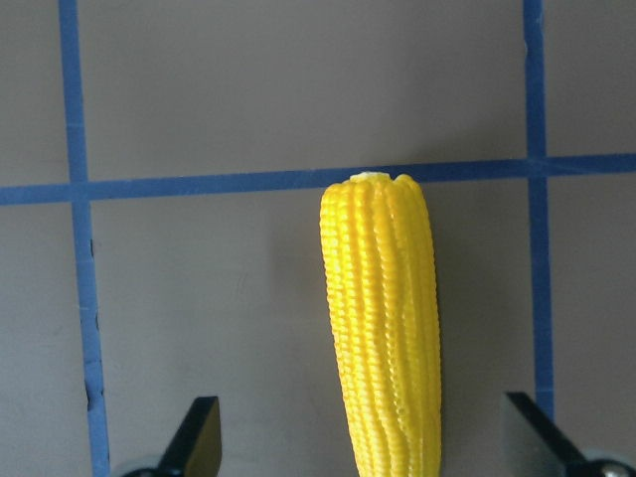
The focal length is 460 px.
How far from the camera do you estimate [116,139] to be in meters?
0.239

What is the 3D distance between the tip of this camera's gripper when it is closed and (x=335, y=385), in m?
0.089

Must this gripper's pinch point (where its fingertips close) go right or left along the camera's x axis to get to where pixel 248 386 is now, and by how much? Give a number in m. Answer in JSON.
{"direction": "left", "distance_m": 0.051}

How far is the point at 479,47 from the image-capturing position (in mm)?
231

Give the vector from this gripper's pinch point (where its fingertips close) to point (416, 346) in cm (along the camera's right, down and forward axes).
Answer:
(2.9, -1.1, 4.0)

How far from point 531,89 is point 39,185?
0.259m

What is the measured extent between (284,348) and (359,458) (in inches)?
2.57

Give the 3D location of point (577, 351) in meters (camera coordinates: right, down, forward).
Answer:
(0.135, 0.060, 0.241)

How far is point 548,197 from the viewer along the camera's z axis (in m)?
0.236

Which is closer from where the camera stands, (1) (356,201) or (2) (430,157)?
(1) (356,201)

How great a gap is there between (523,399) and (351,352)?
0.084 m

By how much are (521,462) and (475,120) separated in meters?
0.162

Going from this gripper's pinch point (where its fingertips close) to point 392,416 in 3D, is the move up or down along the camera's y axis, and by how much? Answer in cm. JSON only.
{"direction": "down", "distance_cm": 2.1}

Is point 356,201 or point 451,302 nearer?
point 356,201

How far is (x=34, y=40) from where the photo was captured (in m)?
0.235

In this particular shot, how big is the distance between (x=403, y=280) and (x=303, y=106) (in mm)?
104

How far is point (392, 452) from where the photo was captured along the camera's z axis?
0.207 metres

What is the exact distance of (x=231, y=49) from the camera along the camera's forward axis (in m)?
0.234

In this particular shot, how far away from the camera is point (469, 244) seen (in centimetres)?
23.9

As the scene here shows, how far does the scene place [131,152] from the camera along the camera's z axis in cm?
23.9

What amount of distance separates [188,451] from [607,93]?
247 millimetres

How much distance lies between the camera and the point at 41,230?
0.799 ft

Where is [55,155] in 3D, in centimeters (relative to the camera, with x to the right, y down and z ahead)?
(-14.0, -4.3, 24.0)

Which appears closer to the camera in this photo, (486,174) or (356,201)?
(356,201)

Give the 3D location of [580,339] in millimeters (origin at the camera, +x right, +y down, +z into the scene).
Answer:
(136, 53, 241)
